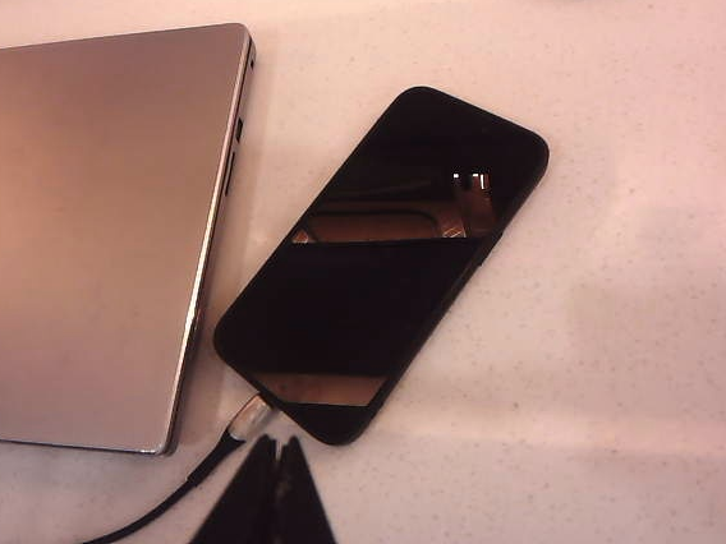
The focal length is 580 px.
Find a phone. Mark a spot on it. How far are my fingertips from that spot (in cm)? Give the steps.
Where the fingertips would meet: pixel (281, 461), depth ≈ 9.6 cm
Phone: pixel (386, 263), depth ≈ 25.5 cm
Forward = object depth − fingertip depth = 25.5 − 9.6 = 15.9 cm
Right of the fingertips ≈ 3.1 cm
Down from the fingertips ≈ -2.5 cm
Distance = √(forward² + right² + down²) = √(15.9² + 3.1² + (-2.5)²) = 16.4 cm
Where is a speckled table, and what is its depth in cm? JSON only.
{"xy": [610, 353], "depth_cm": 22.8}
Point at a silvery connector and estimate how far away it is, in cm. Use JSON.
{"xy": [249, 416], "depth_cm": 24.4}
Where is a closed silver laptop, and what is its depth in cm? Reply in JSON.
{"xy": [60, 224], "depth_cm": 29.0}
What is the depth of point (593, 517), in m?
0.206
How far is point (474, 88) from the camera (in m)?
0.296
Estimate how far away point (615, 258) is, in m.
0.243
